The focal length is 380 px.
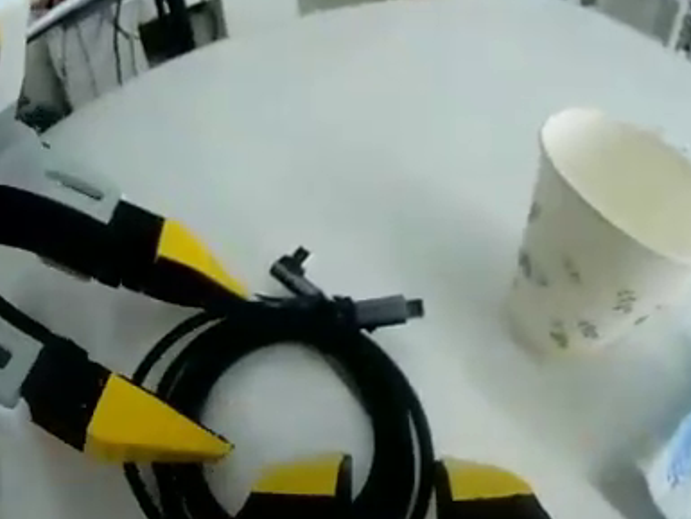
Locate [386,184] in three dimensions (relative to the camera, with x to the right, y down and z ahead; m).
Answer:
(0.022, -0.041, 0.205)

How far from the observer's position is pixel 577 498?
97 mm

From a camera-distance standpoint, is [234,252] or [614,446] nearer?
[614,446]

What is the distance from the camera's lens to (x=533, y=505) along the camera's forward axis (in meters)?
0.066

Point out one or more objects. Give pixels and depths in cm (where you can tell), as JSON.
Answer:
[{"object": "cable", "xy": [291, 410]}, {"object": "paper cup", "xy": [612, 236], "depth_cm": 7.7}]

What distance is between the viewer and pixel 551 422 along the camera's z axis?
0.117 m

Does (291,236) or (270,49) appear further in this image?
(270,49)

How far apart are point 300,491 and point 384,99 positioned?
0.862 feet

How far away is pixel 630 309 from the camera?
0.091m

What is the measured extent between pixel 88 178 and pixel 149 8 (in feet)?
5.447

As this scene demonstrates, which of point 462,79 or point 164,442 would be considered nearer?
point 164,442

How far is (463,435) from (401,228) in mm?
101

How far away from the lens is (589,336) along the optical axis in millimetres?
111

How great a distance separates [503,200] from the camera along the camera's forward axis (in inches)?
7.59

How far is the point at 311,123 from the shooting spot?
253 mm

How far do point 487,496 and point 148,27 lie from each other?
1.825 m

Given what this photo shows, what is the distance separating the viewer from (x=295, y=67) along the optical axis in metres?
0.326

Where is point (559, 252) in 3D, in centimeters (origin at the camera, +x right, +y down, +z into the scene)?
(6.2, -0.3, 9.9)
